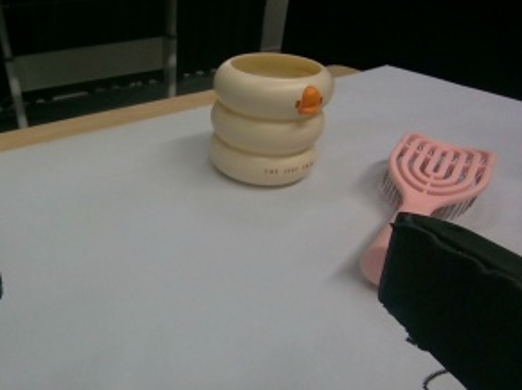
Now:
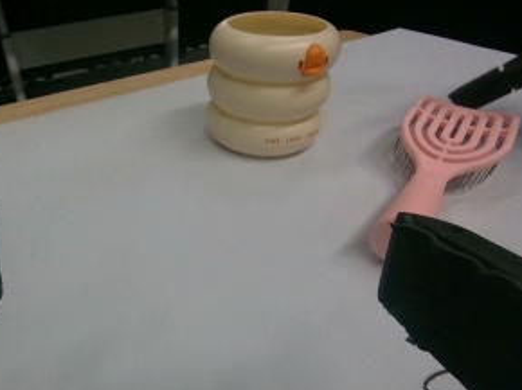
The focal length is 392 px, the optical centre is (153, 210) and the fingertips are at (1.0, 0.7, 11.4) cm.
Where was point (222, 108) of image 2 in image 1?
[224, 140]
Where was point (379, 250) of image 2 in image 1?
[371, 274]
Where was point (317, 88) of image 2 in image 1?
[312, 125]
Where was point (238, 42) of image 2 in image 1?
[241, 82]
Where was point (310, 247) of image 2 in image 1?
[307, 271]
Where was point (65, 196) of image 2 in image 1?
[77, 218]
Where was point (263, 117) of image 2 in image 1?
[263, 150]
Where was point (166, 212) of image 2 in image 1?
[173, 236]
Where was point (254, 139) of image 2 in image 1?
[254, 169]
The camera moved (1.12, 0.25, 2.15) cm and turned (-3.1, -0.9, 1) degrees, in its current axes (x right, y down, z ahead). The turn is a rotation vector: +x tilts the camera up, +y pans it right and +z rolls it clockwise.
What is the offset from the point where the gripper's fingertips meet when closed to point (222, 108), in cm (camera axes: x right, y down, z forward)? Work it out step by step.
Same point in image 1: (224, 140)
Lens distortion: small
Without the rotation = (224, 140) rotated by (3.1, 0.9, -1) degrees = (230, 116)
Shift in x = 230 − 222 = 8 px, too small to triangulate
Depth by eye ≈ 33.0 cm
Right of the camera = (x − centre x) × depth / focal length = (222 − 153) × 33.0 / 392 = 5.8 cm
Down from the camera = (y − centre y) × depth / focal length = (108 − 210) × 33.0 / 392 = -8.6 cm
Offset = (right, down, depth) − fingertips = (5.8, -8.6, 33.0) − (1.0, 0.7, 11.4) = (4.8, -9.3, 21.6) cm
Between the fingers? no
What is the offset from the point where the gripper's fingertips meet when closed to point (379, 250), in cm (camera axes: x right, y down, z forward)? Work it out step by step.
Same point in image 1: (371, 274)
Lens distortion: small
Without the rotation = (371, 274) rotated by (3.1, 0.9, -1) degrees = (378, 249)
Shift in x = 378 − 379 = -1 px, too small to triangulate
Depth by eye ≈ 23.9 cm
Right of the camera = (x − centre x) × depth / focal length = (379 − 153) × 23.9 / 392 = 13.8 cm
Down from the camera = (y − centre y) × depth / focal length = (250 − 210) × 23.9 / 392 = 2.4 cm
Offset = (right, down, depth) − fingertips = (13.8, 2.4, 23.9) − (1.0, 0.7, 11.4) = (12.8, 1.7, 12.5) cm
Between the fingers? no
